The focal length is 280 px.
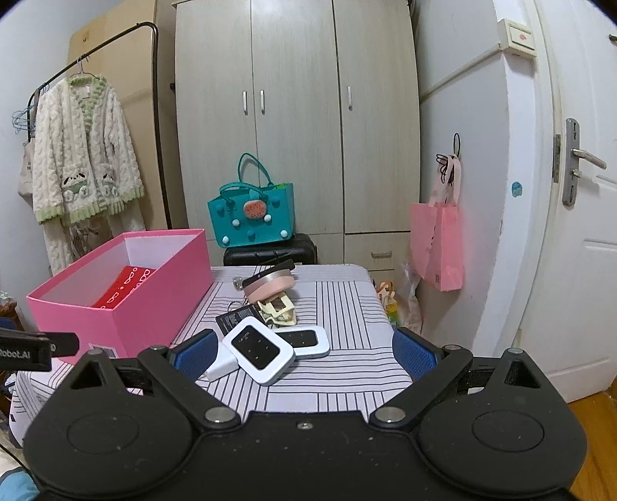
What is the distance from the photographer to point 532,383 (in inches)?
2.52

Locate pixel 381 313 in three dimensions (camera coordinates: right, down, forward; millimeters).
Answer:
(123, 75, 448)

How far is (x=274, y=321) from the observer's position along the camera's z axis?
41.6cm

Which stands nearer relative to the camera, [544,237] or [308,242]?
[544,237]

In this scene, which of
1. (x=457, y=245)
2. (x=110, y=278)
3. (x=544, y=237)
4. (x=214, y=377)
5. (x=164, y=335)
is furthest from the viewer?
(x=457, y=245)

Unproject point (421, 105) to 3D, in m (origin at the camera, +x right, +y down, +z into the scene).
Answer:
(0.553, -0.768, 1.123)

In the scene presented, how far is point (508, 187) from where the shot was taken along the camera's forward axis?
54.8 cm

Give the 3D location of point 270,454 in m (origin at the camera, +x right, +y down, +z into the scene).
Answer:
(-0.007, 0.036, 0.046)

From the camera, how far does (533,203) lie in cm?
54.3

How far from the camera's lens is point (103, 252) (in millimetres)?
465

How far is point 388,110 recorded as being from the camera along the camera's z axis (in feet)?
3.53

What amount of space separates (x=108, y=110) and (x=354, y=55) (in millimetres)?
1145

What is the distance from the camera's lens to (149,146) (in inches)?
47.34

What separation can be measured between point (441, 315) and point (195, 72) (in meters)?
1.46

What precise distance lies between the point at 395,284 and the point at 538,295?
0.80m

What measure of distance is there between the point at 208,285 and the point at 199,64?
3.521 ft

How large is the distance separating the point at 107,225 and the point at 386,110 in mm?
1529

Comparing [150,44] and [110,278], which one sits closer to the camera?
[110,278]

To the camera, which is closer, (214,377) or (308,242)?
(214,377)

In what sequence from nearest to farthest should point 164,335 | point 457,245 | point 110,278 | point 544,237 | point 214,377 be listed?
1. point 214,377
2. point 164,335
3. point 110,278
4. point 544,237
5. point 457,245

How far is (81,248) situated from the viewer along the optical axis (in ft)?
4.37

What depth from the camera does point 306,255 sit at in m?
1.11

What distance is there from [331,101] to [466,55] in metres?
0.61
